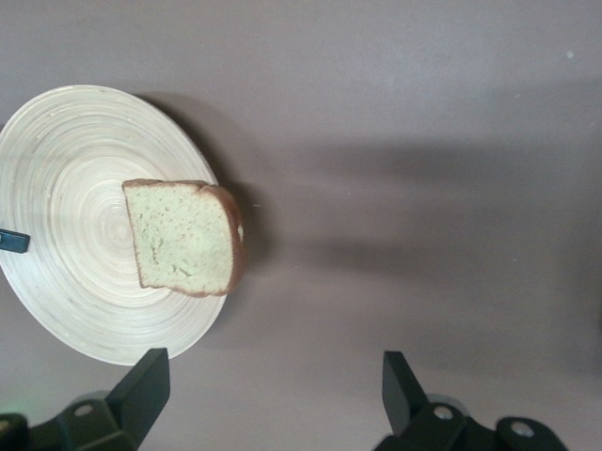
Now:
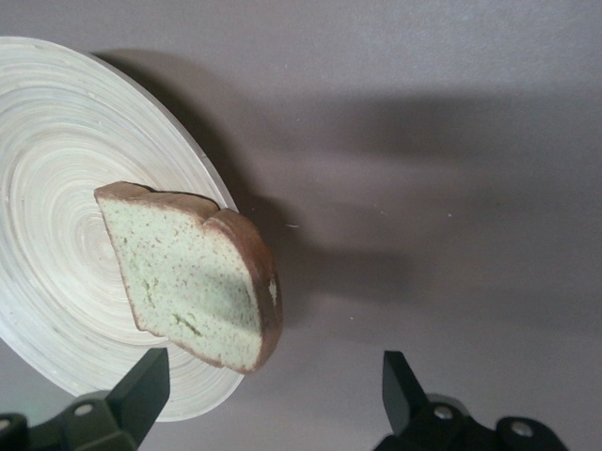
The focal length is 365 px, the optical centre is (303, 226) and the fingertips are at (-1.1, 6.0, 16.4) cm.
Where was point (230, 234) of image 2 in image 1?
[216, 194]
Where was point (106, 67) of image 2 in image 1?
[144, 102]
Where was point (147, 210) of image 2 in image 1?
[161, 189]
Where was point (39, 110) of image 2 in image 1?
[88, 131]
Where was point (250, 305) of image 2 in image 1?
[226, 240]
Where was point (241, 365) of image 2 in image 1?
[219, 289]
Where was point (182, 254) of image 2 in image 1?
[183, 215]
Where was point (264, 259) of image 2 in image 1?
[236, 212]
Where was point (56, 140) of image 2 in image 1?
[96, 151]
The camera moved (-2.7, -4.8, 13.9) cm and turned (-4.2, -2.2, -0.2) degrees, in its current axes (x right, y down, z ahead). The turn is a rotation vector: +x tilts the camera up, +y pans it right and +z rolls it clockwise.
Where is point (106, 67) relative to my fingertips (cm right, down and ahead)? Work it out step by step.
Same point in image 1: (144, 102)
Lens distortion: small
Without the rotation = (144, 102) rotated by (4.2, 2.2, 0.2) degrees = (157, 73)
Shift in x = 157 - 106 = 51 px
Pixels from centre = 157 - 303 = -146 px
Depth = (focal length · move right - pixels from centre · move ahead) / shift = (365 · (-2.7) - (-146) · 13.9) / 51 = (-985.5 - (-2029.4)) / 51 = 1043.9 / 51 = 20.5 cm
Right of the camera ≈ -11.2 cm
Down from the camera ≈ -9.1 cm
From the fingertips = (right, down, depth) - fingertips = (-11.2, -9.1, 20.5) - (-1.1, 6.0, 16.4) = (-10.1, -15.1, 4.1) cm
Would closing now pinch that exact spot? no
